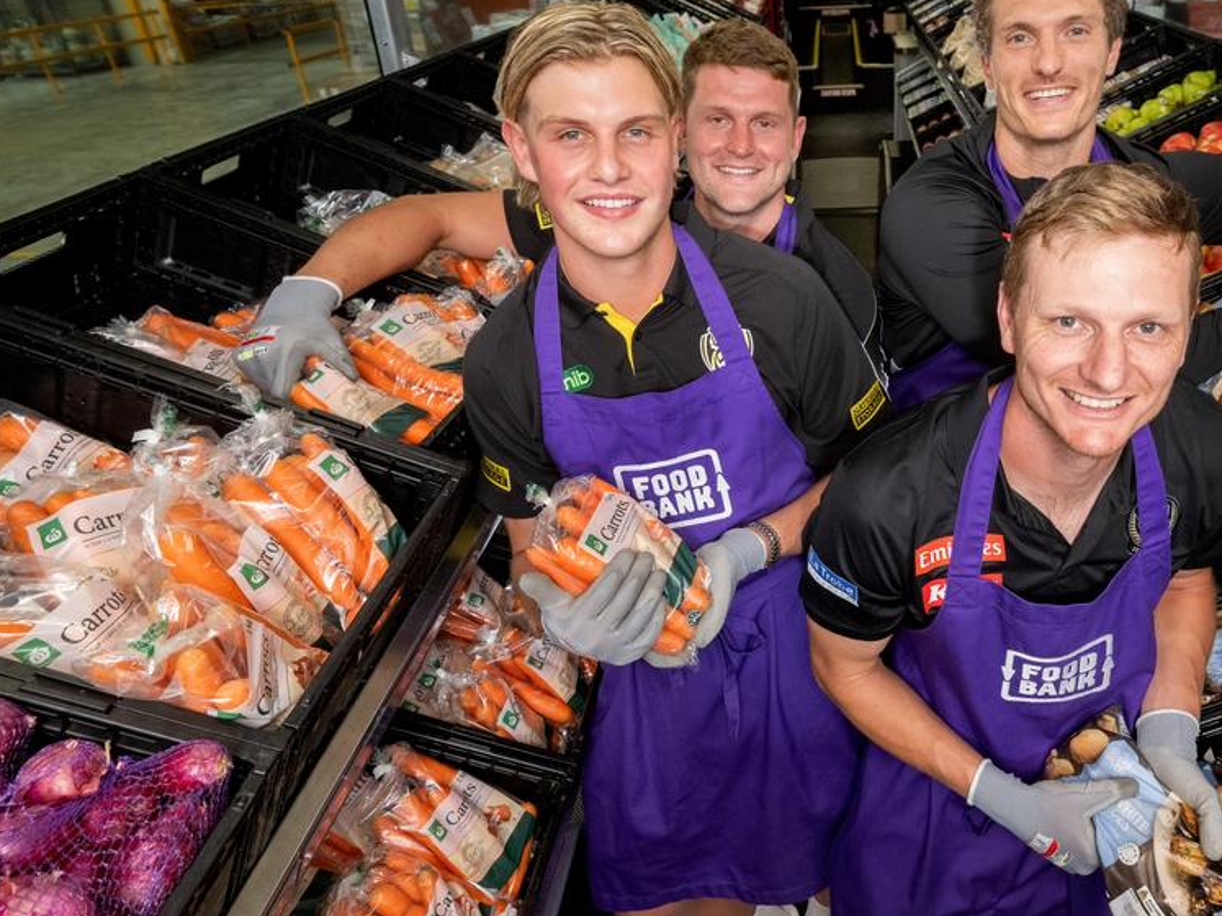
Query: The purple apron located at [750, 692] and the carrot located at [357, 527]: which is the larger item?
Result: the purple apron
